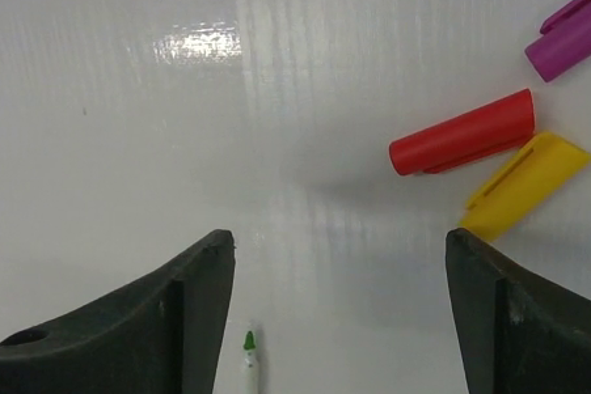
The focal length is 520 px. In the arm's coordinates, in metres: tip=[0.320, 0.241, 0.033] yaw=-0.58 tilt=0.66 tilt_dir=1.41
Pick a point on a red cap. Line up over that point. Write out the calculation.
Red cap: pixel (501, 126)
Spot straight below the gripper: (358, 218)
Error right in the image: about 0.043 m
Error up in the image: about 0.033 m
Image right, in the arm's axes = (cos(yaw), sin(yaw)) = (cos(-0.58), sin(-0.58)) = (0.836, -0.548)
Image up, in the arm's axes = (-sin(yaw), cos(yaw)) = (0.548, 0.836)
Move = error right * image right + error up * image up = 0.043 * (0.836, -0.548) + 0.033 * (0.548, 0.836) = (0.054, 0.004) m
New position = tip + move = (0.320, 0.241) + (0.054, 0.004) = (0.374, 0.245) m
Distance to move = sqrt(0.054^2 + 0.004^2) = 0.054 m
Lined up to begin with (within 0.02 m)? 0.054 >= 0.02, so no
